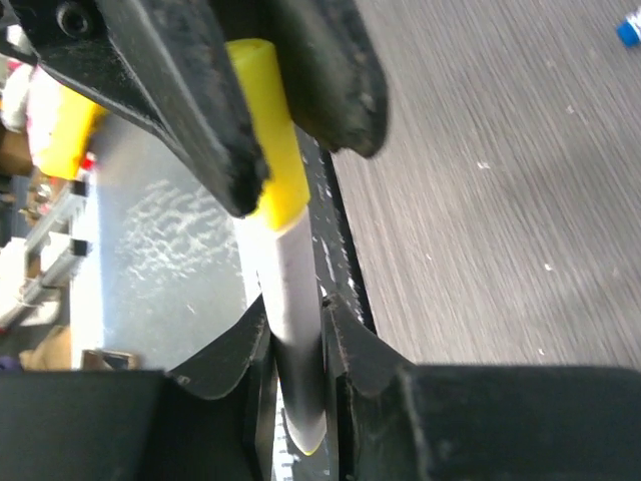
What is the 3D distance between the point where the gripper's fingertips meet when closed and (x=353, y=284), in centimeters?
20.5

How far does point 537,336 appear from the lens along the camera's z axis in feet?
0.841

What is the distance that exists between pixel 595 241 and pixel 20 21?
27.0cm

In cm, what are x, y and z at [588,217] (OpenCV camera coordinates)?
(15.2, -1.3, 24.8)

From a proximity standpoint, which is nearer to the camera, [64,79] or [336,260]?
[64,79]

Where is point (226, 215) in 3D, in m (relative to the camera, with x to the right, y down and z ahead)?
(-0.102, -0.026, 0.468)

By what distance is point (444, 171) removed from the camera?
311 mm

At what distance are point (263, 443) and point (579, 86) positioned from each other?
0.903 feet

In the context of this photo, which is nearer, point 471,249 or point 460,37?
point 471,249

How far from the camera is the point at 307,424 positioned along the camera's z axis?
118mm

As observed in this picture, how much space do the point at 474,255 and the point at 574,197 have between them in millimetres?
67

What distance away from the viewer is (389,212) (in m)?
0.337

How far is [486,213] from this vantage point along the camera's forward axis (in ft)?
0.940

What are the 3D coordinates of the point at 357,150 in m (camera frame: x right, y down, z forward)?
(0.005, -0.013, 0.064)

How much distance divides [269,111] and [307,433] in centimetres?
9.1

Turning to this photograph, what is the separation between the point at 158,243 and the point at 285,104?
1.742ft

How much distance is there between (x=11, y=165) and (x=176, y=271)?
3.981m

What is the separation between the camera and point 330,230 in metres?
0.373

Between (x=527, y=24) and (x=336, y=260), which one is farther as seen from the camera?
(x=336, y=260)

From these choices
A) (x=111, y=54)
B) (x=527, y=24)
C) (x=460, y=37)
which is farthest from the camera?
(x=460, y=37)

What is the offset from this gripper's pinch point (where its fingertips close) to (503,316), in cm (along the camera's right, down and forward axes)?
(12.1, 2.7, 12.1)

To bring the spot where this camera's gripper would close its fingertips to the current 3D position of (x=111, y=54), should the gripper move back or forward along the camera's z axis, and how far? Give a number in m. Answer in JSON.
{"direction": "back", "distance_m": 0.061}

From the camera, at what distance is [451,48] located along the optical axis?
12.66 inches

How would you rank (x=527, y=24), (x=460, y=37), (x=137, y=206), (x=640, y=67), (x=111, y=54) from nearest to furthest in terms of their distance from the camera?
1. (x=111, y=54)
2. (x=640, y=67)
3. (x=527, y=24)
4. (x=460, y=37)
5. (x=137, y=206)

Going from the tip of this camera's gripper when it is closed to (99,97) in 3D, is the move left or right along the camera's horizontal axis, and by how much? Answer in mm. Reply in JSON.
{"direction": "left", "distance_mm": 36}

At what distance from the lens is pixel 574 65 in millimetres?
264

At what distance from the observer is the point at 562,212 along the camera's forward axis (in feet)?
0.843
